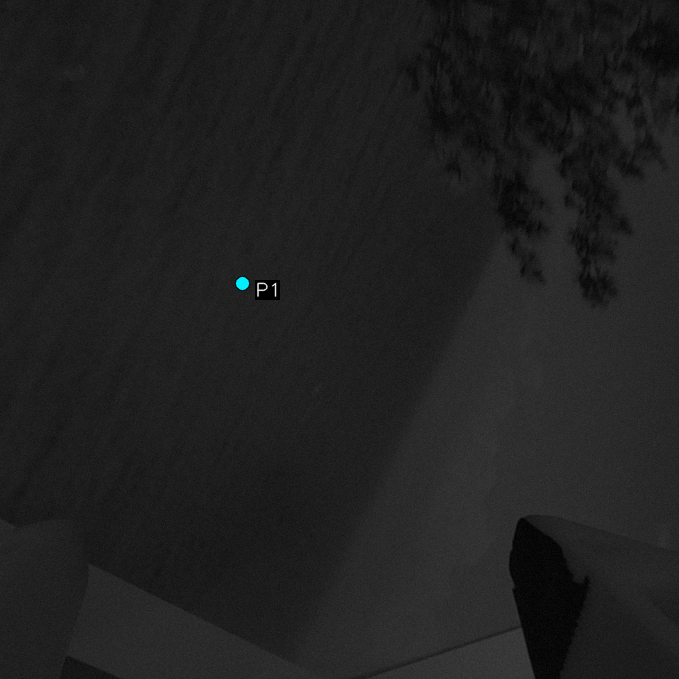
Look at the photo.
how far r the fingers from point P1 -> approx. 6.0 cm
